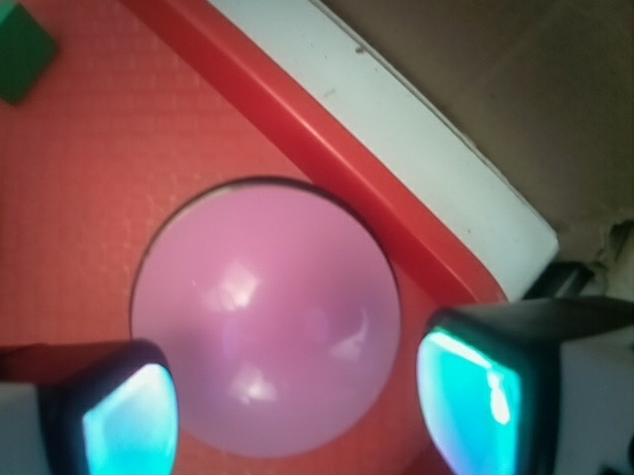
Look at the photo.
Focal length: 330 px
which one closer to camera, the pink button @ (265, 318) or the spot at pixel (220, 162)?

the pink button @ (265, 318)

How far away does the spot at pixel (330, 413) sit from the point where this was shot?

around 83 mm

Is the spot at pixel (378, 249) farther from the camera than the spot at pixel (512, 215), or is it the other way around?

the spot at pixel (512, 215)

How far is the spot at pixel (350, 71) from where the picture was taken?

around 131 mm

